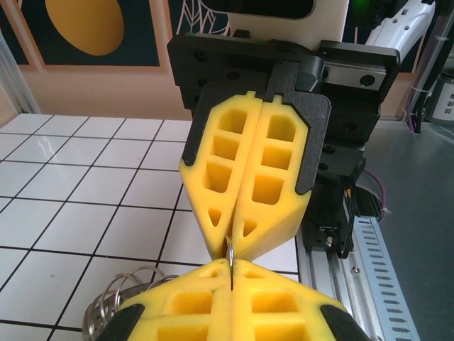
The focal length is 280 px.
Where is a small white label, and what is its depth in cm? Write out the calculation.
Location: (443, 111)
Opposite edges: (443, 88), (443, 119)
Size in the image = 119 − 88 = 31 px
Physical size ≈ 7.2 cm
Depth = focal length × physical size ÷ size in the image = 280 × 7.2 ÷ 31 = 65.0 cm
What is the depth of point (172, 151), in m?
0.60
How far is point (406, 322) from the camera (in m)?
0.33
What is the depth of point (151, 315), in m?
0.06
